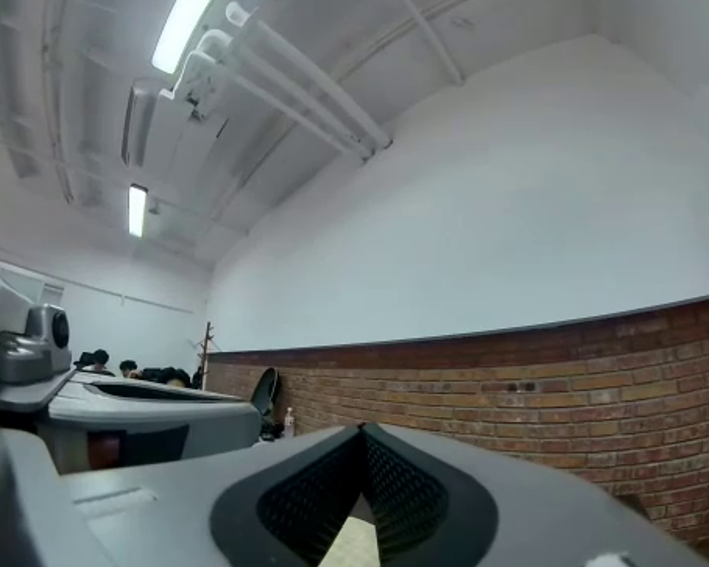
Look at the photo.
how far away is point x=377, y=223 from the camera in this shot
1. 0.63 meters
2. 1.42 meters
3. 0.94 meters
Answer: 2
Is point x=342, y=345 nearer the camera than point x=514, y=169, or is it the reverse?
1. point x=514, y=169
2. point x=342, y=345
Answer: 1
Point x=455, y=119 to point x=433, y=145, how far?
1. 0.23 meters
2. 0.40 meters
Answer: 1
Let me know the depth of point x=433, y=145.
1. 1.29 meters
2. 2.14 meters
Answer: 1
Camera-to-point x=455, y=119 range?
1. 1.23 meters
2. 0.61 meters
Answer: 1
how far away is point x=468, y=189 from the camera in this shot
1. 2.02 meters
2. 7.45 meters
3. 1.05 meters
4. 3.88 meters
Answer: 3
Kindly provide the distance between point x=514, y=169 and point x=468, y=189.
1. 0.51 meters
2. 0.24 meters
3. 0.35 meters
4. 0.75 meters
Answer: 2
What's the z-distance of point x=438, y=112 from the camera?
1. 2.78 meters
2. 1.35 meters
3. 5.73 meters
4. 11.81 meters
Answer: 2
